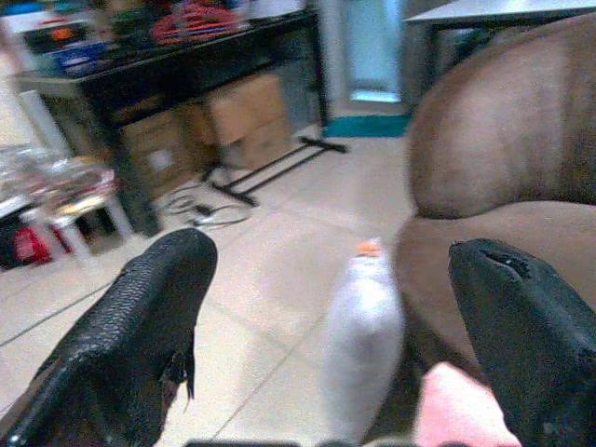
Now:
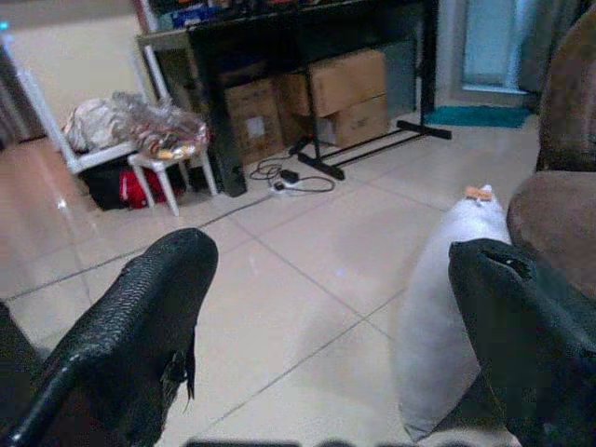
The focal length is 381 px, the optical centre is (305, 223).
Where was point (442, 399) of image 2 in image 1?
[362, 422]
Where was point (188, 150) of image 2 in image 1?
[95, 201]
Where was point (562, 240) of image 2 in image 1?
[430, 293]
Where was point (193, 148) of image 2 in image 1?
[100, 198]
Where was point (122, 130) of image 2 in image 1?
[10, 183]
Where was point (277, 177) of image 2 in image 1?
[190, 211]
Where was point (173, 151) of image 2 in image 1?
[78, 204]
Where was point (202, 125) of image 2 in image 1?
[106, 172]
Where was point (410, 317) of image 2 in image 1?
[327, 362]
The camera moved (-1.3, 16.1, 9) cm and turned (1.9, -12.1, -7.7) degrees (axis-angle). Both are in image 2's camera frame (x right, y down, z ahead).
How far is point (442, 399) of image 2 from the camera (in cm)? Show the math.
In image 1: (362, 422)
Lens distortion: small
Without the rotation = (362, 422) rotated by (-1.9, 12.1, 7.7) degrees = (419, 461)
Disparity in y = 461 - 399 = 62 px
Pixels from centre = 461 - 223 = 238 px
Depth = (focal length * move down - pixels from centre * move ahead) / disparity = (381 * 16.1 - 238 * 9) / 62 = (6134.1 - 2142) / 62 = 3992.1 / 62 = 64.4 cm
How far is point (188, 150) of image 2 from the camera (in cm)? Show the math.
In image 1: (95, 201)
Lens distortion: small
Without the rotation = (95, 201) rotated by (-1.9, 12.1, 7.7) degrees = (194, 195)
Disparity in y = 195 - 150 = 45 px
Pixels from centre = 195 - 223 = -28 px
Depth = (focal length * move down - pixels from centre * move ahead) / disparity = (381 * 16.1 - (-28) * 9) / 45 = (6134.1 - (-252)) / 45 = 6386.1 / 45 = 141.9 cm
